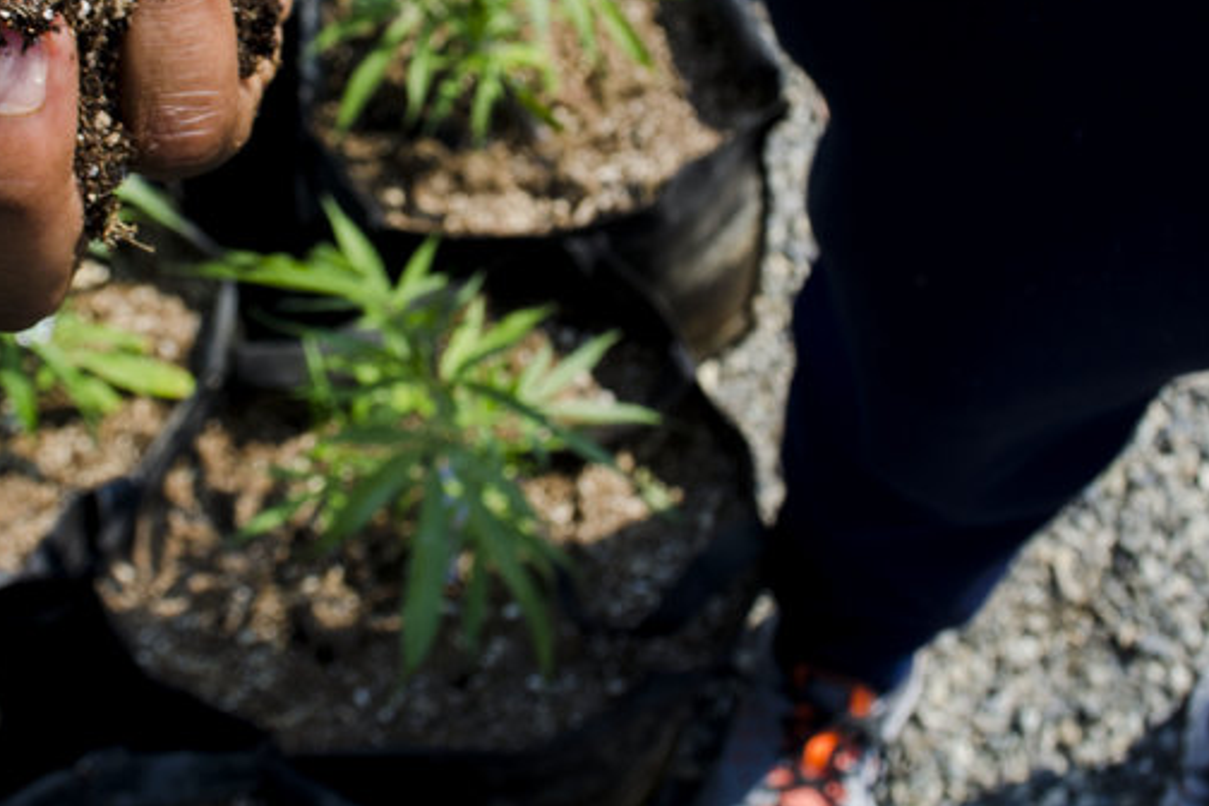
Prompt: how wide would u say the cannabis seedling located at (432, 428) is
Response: about 20.0 cm

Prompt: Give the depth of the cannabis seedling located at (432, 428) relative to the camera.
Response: about 76.1 cm

